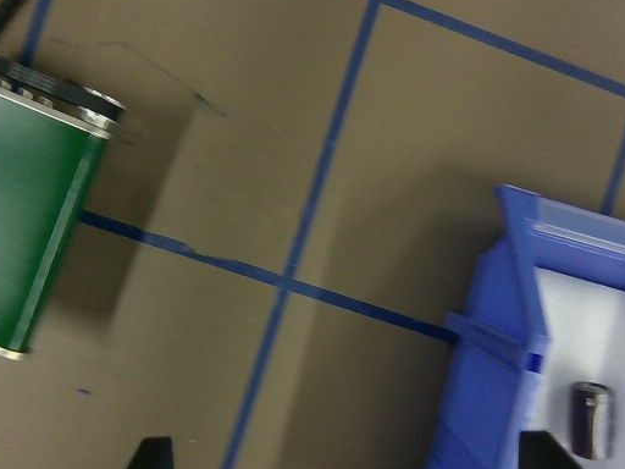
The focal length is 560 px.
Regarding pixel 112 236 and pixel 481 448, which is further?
pixel 112 236

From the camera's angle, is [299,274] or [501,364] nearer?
[501,364]

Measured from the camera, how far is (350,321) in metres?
0.451

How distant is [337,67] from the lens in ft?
1.446

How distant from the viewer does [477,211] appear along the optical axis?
1.502 feet

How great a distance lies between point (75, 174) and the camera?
0.358 m

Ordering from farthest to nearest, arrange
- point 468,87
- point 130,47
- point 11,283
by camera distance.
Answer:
point 468,87 > point 130,47 > point 11,283

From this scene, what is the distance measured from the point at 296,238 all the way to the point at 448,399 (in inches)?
6.90

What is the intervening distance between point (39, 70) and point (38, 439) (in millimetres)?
280

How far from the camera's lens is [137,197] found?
42.9 centimetres

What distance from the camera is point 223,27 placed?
0.430 m

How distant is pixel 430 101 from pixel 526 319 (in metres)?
0.197

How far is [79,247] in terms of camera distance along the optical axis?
427mm

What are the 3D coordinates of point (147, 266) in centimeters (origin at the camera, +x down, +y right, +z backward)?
(2.5, -12.7, -43.2)

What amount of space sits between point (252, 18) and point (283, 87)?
0.187 feet

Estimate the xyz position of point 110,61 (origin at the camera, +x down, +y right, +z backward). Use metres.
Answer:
(-0.130, -0.152, -0.422)

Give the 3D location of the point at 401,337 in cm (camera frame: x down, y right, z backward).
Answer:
(8.3, 7.1, -45.6)

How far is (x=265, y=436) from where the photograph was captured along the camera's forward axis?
447 mm

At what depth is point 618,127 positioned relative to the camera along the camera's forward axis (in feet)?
1.532

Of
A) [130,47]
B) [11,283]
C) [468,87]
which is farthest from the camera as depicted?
[468,87]

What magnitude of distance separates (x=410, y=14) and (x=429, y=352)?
10.63 inches

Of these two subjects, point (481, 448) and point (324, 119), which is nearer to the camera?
point (481, 448)

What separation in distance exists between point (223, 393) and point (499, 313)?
8.54 inches
